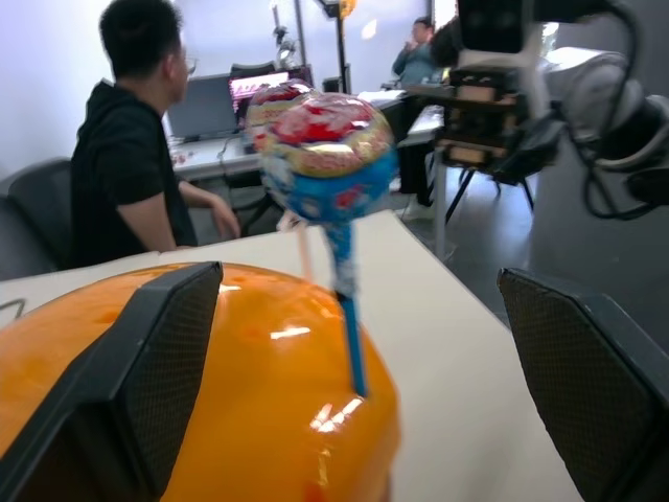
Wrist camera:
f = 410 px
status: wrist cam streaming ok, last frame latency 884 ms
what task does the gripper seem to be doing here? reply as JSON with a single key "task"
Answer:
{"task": "picking up or placing a lollipop at an orange holder"}
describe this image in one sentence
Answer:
A wrist-camera view shows dark gripper fingers around wrapped lollipops standing at a shiny orange object on a pale table, with a robot arm and people in an office behind.
I'd like the distance from the camera to the surface at <623, 139>. Answer in a sentence.
Answer:
I'd estimate 12.9 inches.
I want to know how far the surface at <156, 443> is from the camera. Answer in a sentence.
Answer:
The camera is 2.6 inches from the surface at <156, 443>.
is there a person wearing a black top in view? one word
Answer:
Yes
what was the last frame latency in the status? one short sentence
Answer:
The last frame latency was 884 ms.
Where along the depth axis is the blue-wrapped lollipop at pixel <325, 156>, counting from the camera? Answer in a sentence.
Answer:
It's roughly 4.9 inches from the lens.
What's the camera depth reading for the surface at <119, 189>? Tell me briefly.
Answer:
Roughly 34.7 inches from the viewpoint.
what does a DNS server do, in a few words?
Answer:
Translates domain names to IP addresses
